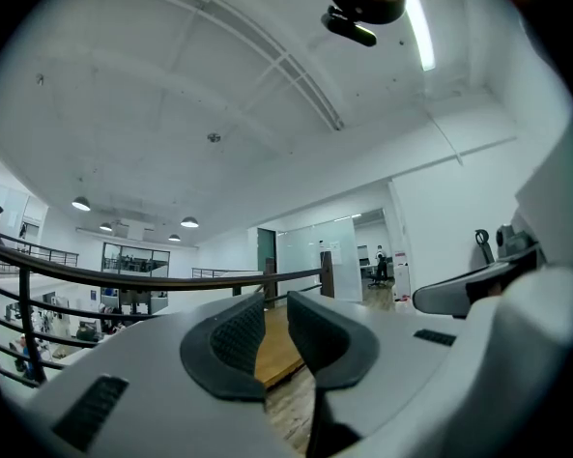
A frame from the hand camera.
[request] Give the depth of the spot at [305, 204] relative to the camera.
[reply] 251 cm
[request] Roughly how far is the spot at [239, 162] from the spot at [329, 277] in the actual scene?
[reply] 301 cm
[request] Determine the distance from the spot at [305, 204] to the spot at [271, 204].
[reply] 86 cm
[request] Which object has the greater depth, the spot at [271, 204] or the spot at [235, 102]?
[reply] The spot at [271, 204]
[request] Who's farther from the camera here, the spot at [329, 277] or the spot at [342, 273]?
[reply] The spot at [342, 273]
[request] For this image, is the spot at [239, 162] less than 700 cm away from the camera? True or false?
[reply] True
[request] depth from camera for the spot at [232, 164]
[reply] 309 cm
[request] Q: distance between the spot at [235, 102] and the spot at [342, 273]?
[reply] 438 cm
